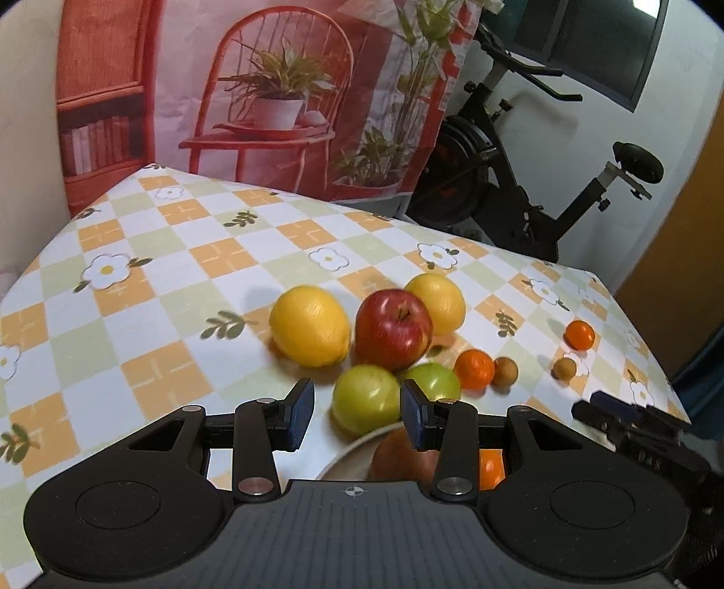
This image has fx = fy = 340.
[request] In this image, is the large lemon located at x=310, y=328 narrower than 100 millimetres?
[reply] Yes
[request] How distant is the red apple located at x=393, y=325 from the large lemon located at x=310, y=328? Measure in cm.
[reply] Around 5.8 centimetres
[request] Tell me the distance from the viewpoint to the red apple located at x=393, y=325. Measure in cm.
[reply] Around 23.7 centimetres
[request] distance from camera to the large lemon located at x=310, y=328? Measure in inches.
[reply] Around 9.0 inches
